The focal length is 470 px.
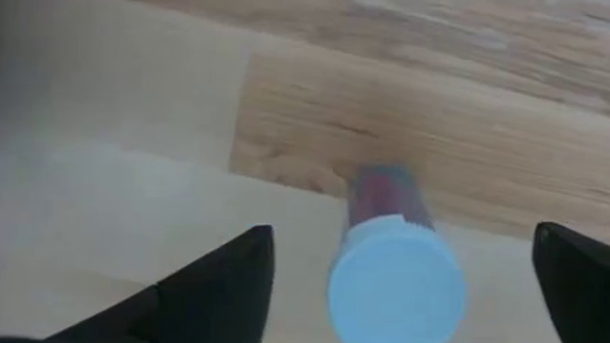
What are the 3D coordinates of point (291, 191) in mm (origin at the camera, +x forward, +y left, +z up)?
(151, 4, -6)

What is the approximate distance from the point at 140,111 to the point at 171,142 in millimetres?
13

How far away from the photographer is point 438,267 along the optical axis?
0.084 m

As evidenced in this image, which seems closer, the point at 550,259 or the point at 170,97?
the point at 550,259

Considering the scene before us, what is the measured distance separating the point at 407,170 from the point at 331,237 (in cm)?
3.3

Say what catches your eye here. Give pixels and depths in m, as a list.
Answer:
- small dark bottle (393,261): 0.083 m

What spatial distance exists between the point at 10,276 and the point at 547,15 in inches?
7.53

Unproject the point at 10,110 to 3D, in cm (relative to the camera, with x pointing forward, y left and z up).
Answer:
(15.6, 9.0, 1.9)

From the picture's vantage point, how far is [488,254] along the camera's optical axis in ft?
0.476

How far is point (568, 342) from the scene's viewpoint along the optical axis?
8.7 centimetres

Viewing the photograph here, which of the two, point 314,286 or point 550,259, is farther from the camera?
point 314,286

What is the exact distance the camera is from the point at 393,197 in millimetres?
103

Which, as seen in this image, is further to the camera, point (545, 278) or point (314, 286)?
point (314, 286)

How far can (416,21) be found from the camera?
132mm

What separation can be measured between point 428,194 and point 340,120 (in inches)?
1.39

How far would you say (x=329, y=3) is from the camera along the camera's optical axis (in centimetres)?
13.5

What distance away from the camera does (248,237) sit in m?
0.101

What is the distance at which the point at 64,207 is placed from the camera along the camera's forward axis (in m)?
0.163
